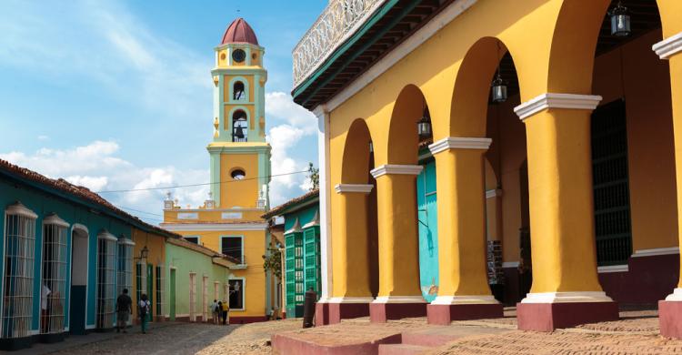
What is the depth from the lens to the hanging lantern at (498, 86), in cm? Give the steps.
Edges: (499, 70), (498, 102)
Actual span across the line of sight ≈ 36.4 cm
Span in the image = √((499 - 498)² + (102 - 70)²) = 32 px
Focal length ≈ 960 px
Distance = focal length · actual span / span in the image = 960 · 36.4 / 32 = 1092.0 cm
